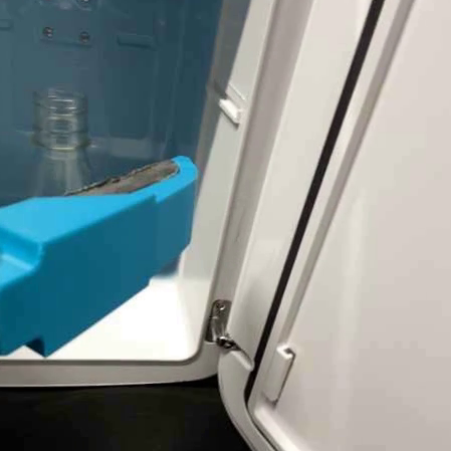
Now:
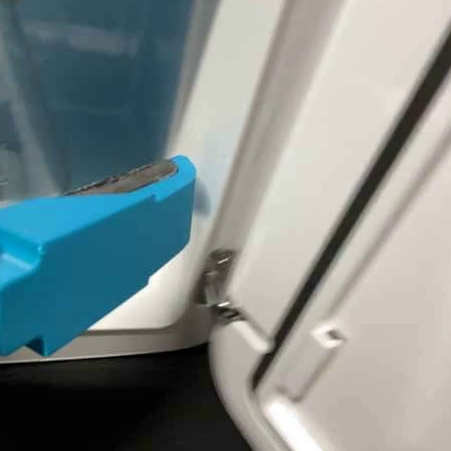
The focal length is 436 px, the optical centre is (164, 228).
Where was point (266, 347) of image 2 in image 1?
[251, 366]
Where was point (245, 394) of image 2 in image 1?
[242, 405]
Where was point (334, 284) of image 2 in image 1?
[284, 316]
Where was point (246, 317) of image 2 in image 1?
[238, 347]
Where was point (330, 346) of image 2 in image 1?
[288, 357]
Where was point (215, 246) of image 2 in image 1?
[216, 296]
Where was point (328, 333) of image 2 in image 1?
[286, 350]
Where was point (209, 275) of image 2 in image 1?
[214, 319]
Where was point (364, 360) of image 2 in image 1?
[307, 365]
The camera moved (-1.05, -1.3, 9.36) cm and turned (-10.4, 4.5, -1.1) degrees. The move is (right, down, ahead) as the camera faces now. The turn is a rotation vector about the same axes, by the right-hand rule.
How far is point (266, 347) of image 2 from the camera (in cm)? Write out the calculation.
In image 1: (251, 366)
Lens distortion: small
Without the rotation = (251, 366) rotated by (10.4, -4.5, 1.1) degrees = (211, 283)
Parallax in y = 283 - 347 = -64 px
Pixels from centre = 283 - 228 = 55 px
Depth = (focal length × move down - pixels from centre × move ahead) / parallax = (436 × (-1.3) - 55 × 9.36) / (-64) = (-566.8 - 514.8) / (-64) = -1081.6 / (-64) = 16.9 cm
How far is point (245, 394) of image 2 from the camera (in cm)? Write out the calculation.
In image 1: (242, 405)
Lens distortion: small
Without the rotation = (242, 405) rotated by (10.4, -4.5, 1.1) degrees = (201, 318)
Parallax in y = 318 - 394 = -76 px
Pixels from centre = 318 - 228 = 90 px
Depth = (focal length × move down - pixels from centre × move ahead) / parallax = (436 × (-1.3) - 90 × 9.36) / (-76) = (-566.8 - 842.4) / (-76) = -1409.2 / (-76) = 18.5 cm
